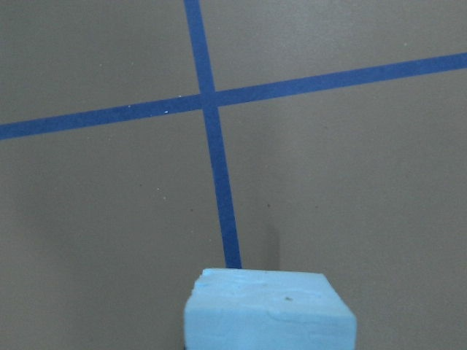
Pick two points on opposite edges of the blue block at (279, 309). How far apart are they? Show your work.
True size ~ 5.4 cm
Opposite edges: (184, 309), (349, 309)
Apparent size = 349 - 184 = 165 px
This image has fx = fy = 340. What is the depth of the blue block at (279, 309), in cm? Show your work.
Distance = focal length * true size / apparent size = 340 * 5.4 / 165 = 11.1 cm
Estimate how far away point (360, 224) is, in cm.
21.5
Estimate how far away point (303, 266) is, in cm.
21.4
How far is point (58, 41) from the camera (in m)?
0.22
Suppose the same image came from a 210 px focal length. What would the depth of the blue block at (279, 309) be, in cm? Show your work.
Distance = focal length * true size / apparent size = 210 * 5.4 / 165 = 6.9 cm
